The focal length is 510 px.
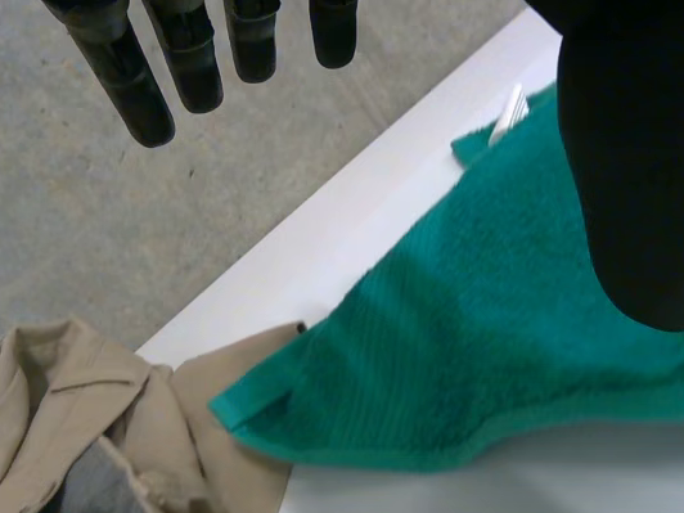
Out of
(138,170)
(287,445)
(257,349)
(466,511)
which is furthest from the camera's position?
(138,170)

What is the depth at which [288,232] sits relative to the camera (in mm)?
501

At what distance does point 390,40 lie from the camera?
0.583 meters

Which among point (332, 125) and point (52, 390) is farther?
point (332, 125)

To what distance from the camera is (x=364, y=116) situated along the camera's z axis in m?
0.582

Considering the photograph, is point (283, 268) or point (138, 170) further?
point (138, 170)

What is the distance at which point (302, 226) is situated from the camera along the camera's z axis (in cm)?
48.2

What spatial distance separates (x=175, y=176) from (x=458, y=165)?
11.47 inches

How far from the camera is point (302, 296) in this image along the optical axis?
344 mm

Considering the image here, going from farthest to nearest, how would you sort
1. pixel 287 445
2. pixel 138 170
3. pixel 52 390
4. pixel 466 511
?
pixel 138 170 → pixel 52 390 → pixel 287 445 → pixel 466 511

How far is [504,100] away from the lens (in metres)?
0.404

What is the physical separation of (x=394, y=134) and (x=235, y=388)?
39.2 centimetres

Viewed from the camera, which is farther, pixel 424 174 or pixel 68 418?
pixel 424 174

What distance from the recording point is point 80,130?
466 mm

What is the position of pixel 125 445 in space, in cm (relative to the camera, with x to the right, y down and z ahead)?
(-10.8, 9.5, 25.3)

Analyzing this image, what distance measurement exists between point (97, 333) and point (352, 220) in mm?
203

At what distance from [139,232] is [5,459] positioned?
0.927 feet

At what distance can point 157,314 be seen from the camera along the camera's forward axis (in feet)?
1.696

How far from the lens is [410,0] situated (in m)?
0.587

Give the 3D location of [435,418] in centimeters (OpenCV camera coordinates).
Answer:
(3.3, 5.7, 17.6)

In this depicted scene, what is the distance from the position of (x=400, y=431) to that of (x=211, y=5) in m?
0.466

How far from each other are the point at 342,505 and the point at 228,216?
0.397 m

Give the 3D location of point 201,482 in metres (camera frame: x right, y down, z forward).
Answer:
(-0.052, 0.083, 0.186)
